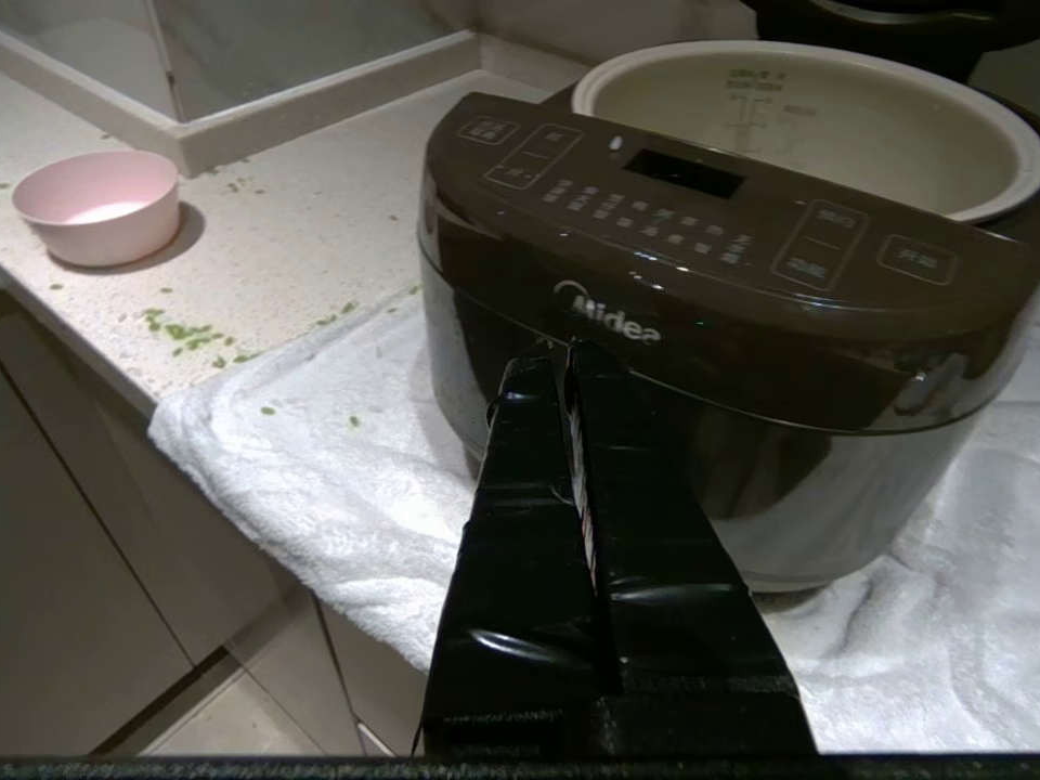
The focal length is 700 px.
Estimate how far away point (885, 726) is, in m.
0.304
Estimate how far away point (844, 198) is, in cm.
24.0
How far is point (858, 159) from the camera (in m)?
0.459
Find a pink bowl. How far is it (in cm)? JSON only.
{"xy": [95, 202], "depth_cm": 59.7}
